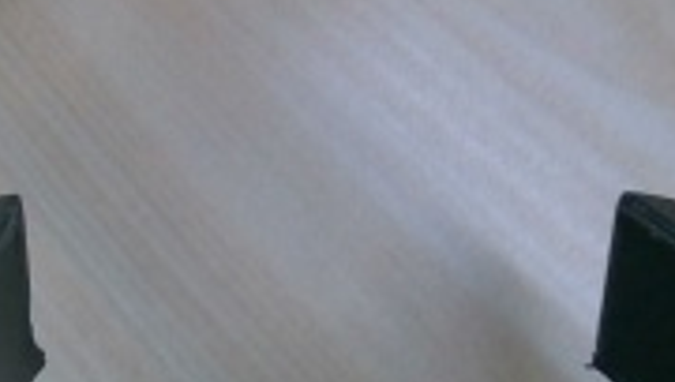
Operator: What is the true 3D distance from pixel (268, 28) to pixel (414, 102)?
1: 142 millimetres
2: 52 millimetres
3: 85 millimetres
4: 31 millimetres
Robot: 4
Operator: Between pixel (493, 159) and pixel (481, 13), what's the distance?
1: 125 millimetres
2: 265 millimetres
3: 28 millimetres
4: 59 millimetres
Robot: 3
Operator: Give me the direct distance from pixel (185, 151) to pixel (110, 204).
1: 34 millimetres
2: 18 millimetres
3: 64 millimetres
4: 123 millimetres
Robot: 2
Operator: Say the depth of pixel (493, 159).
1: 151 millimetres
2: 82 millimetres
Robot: 1
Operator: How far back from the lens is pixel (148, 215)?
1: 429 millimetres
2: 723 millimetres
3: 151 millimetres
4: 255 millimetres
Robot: 3
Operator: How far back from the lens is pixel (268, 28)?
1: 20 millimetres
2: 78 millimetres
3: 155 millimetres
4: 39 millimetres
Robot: 3
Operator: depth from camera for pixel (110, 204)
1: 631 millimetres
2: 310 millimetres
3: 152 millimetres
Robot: 3
